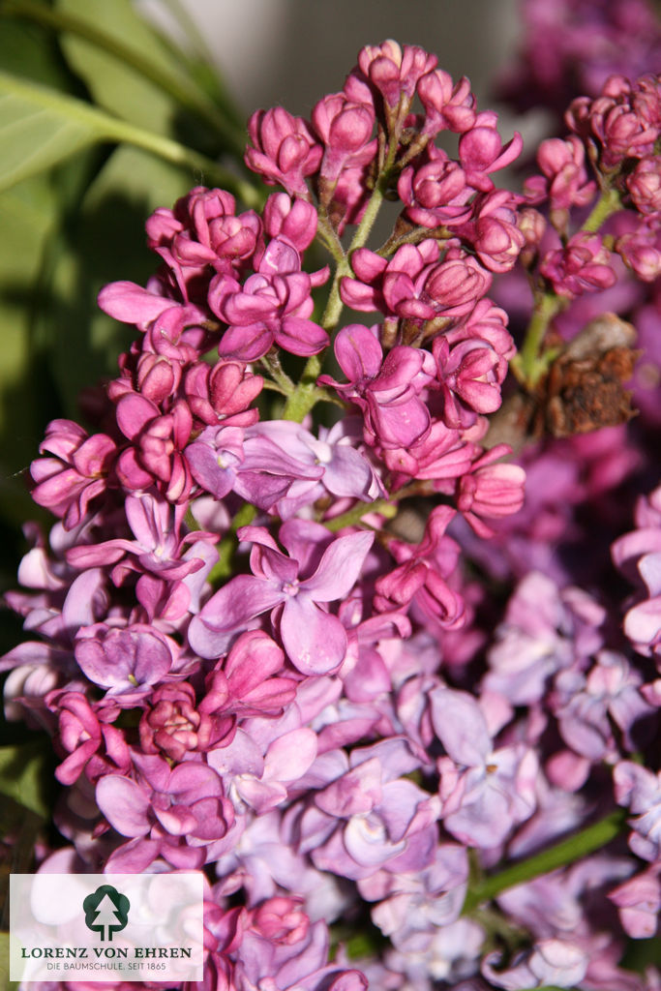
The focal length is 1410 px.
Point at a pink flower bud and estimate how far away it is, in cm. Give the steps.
Location: (283, 150)
Edge pixels: (258, 110), (308, 195)
Size in pixels = sqrt((308 - 258)^2 + (195 - 110)^2) = 99 px
True size ≈ 1.2 cm
Distance = focal length * true size / size in pixels = 1410 * 1.2 / 99 = 17.1 cm
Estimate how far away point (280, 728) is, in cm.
16.9
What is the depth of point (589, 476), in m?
0.25
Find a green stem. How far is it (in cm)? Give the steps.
Location: (330, 319)
Edge pixels: (294, 418), (377, 184)
Size in pixels = sqrt((377 - 294)^2 + (418 - 184)^2) = 248 px
True size ≈ 3.0 cm
Distance = focal length * true size / size in pixels = 1410 * 3.0 / 248 = 17.1 cm
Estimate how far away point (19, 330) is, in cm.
25.3
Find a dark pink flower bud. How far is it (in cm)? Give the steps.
Location: (155, 446)
Edge pixels: (135, 393), (168, 499)
Size in pixels = sqrt((168 - 135)^2 + (499 - 393)^2) = 111 px
True size ≈ 1.2 cm
Distance = focal length * true size / size in pixels = 1410 * 1.2 / 111 = 15.2 cm
